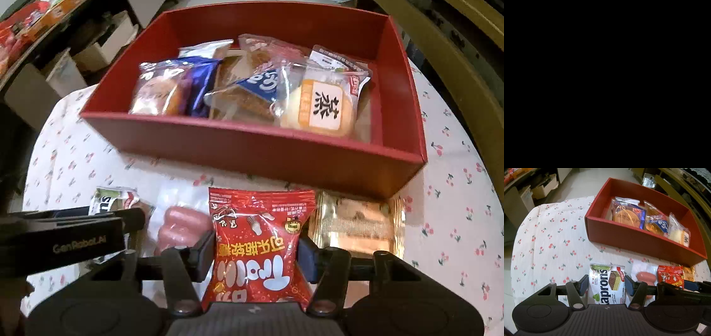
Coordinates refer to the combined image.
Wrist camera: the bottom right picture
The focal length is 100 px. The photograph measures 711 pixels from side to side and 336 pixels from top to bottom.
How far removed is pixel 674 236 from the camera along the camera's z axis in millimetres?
174

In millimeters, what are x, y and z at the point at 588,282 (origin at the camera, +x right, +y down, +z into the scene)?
(-28, 40, 139)

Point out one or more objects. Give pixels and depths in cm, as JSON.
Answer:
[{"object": "cherry-print cloth", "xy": [549, 232], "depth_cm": 19.8}, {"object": "red box", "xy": [633, 240], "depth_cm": 16.2}]

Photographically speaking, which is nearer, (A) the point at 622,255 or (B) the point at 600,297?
(B) the point at 600,297

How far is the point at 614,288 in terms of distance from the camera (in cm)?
13.6

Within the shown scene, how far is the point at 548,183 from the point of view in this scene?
461mm

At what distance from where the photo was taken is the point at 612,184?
22.4 cm

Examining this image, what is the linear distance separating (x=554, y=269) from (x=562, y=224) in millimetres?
110

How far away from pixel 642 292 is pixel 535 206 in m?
0.732

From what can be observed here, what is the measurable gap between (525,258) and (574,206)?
189 millimetres

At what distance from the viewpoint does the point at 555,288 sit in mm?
80

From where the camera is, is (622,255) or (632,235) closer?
(632,235)

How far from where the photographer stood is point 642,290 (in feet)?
0.276

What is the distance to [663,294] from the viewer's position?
0.066 meters

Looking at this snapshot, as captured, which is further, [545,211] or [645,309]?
[545,211]

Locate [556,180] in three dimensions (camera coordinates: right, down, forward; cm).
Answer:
(-43.0, -63.3, 54.6)

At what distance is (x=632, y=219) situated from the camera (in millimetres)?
169

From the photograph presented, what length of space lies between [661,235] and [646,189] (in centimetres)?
14.2
